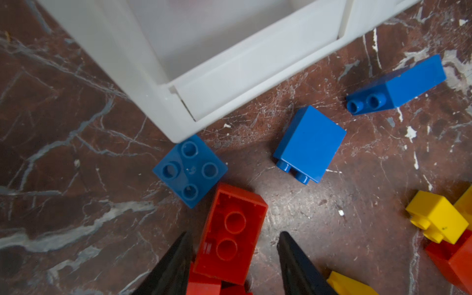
Which way and how far, horizontally and vertically, to line the fingers up with the red brick @ (232,204), in inches? Reply in plain English.
Answer:
Move 0.0 inches left and 0.4 inches up to align with the red brick @ (232,204).
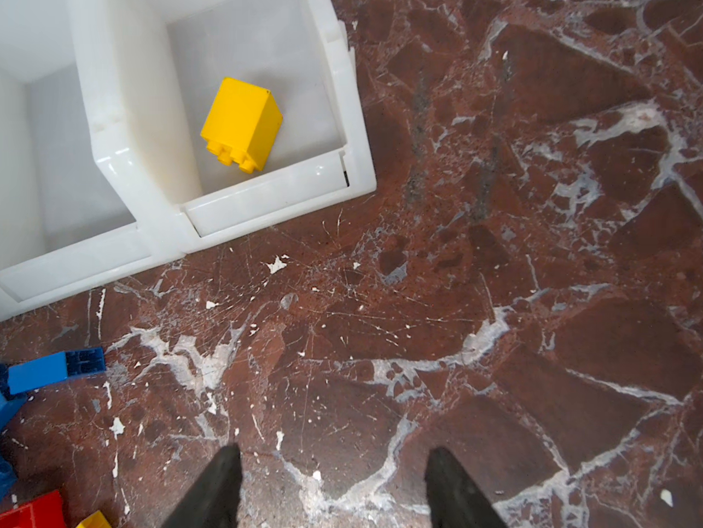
Which way and how far, horizontally and vertically, to line the fingers up with the white three-bay bin @ (271,199), in inches? Reply in plain English.
Answer:
Move 1.2 inches left and 0.7 inches up to align with the white three-bay bin @ (271,199).
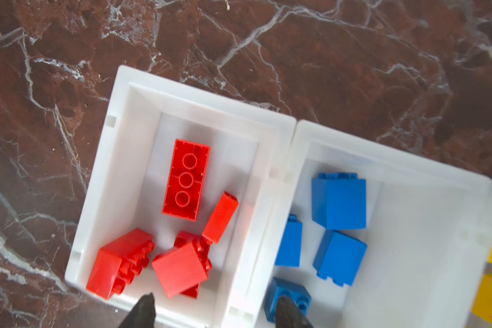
Which way and how far, horizontally and vertically, to line the fingers up with the red-brick bin @ (120,117), in inches? Reply in plain English.
Answer:
Move 2.3 inches left and 2.0 inches up to align with the red-brick bin @ (120,117).
